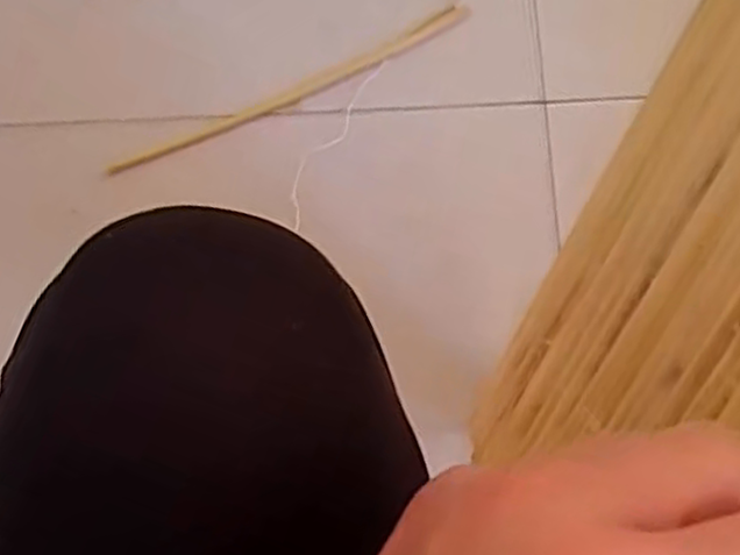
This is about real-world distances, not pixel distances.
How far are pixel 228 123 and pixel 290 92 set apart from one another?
0.059 m

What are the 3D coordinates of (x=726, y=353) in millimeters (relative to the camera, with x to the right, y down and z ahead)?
(138, 29, 324)

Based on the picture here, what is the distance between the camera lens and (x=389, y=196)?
0.722m

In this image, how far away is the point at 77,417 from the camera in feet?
0.765

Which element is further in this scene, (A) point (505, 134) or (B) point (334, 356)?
(A) point (505, 134)

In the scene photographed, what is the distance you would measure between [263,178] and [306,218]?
0.159 ft

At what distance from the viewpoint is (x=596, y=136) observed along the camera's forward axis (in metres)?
0.697

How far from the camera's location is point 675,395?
349 millimetres

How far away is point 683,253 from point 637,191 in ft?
0.336

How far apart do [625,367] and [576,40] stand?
0.415m

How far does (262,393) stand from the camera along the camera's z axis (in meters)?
0.255

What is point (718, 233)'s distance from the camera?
1.220 ft

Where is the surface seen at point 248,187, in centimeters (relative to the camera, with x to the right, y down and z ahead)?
(-10.1, -7.4, 69.9)

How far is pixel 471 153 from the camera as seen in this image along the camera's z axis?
72.2 cm

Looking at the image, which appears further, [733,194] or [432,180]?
[432,180]

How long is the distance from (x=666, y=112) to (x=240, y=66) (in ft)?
1.476

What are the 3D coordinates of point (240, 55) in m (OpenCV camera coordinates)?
(-0.125, -0.213, 0.808)

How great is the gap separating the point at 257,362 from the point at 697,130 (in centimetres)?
30.0

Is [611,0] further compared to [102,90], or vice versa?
[102,90]

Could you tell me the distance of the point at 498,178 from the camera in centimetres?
71.6

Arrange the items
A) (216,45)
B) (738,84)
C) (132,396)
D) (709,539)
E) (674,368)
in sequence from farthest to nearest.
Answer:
(216,45)
(738,84)
(674,368)
(132,396)
(709,539)

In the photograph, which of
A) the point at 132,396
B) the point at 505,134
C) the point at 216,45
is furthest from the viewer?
the point at 216,45

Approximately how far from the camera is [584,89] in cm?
72.4
